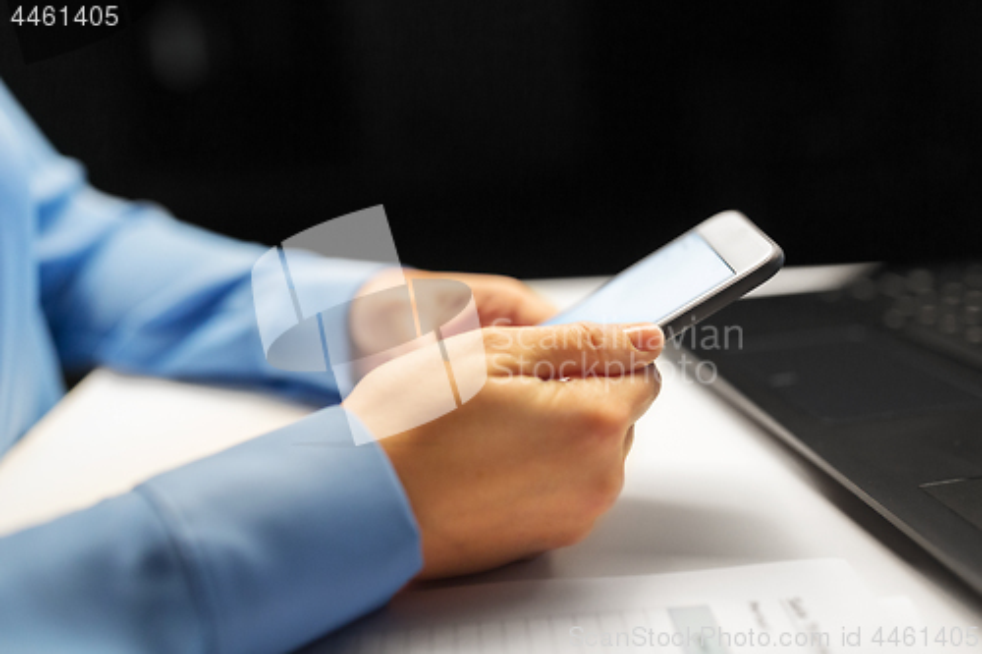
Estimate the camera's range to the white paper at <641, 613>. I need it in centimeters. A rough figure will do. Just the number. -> 27
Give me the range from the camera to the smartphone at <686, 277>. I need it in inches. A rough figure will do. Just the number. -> 13
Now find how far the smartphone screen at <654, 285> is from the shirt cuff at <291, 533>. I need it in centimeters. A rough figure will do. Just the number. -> 17
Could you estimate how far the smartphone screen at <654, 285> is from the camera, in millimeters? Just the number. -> 356
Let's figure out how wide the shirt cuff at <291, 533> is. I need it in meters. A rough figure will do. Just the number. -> 0.06
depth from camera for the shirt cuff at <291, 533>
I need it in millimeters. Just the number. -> 260
